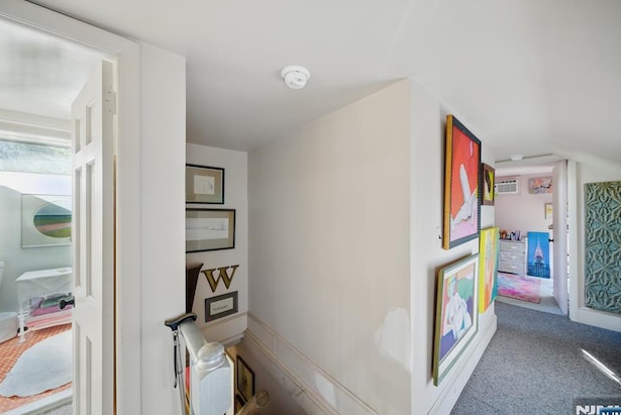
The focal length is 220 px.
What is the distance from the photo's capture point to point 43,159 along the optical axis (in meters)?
1.61

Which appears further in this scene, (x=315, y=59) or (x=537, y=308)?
(x=537, y=308)

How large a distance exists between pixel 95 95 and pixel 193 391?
3.77ft

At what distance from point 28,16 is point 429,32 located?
1312 millimetres

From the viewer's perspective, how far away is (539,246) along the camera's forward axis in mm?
4773

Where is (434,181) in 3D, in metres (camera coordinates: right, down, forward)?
(0.75, -0.16, 1.32)

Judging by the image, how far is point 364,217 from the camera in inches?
53.5

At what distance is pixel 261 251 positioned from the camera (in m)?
2.43

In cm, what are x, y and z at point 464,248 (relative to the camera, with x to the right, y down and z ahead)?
(123, 33, 174)

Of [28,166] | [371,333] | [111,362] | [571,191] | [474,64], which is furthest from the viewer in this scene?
[571,191]

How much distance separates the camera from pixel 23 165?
1.54 m

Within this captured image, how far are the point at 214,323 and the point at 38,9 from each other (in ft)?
8.40

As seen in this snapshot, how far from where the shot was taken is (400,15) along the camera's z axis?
75 cm

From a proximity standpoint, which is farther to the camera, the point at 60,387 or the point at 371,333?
the point at 60,387

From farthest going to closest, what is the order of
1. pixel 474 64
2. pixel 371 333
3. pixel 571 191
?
pixel 571 191 > pixel 371 333 > pixel 474 64

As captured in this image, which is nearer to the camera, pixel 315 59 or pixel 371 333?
pixel 315 59

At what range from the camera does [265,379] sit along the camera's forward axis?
89.7 inches

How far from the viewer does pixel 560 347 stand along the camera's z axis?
7.28ft

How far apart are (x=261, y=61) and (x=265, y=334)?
239 centimetres

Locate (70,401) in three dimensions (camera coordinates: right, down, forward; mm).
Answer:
(-1815, 1470, 1709)

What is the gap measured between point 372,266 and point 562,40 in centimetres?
123

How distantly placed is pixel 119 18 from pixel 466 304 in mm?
2415

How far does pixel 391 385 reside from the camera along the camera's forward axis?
122cm
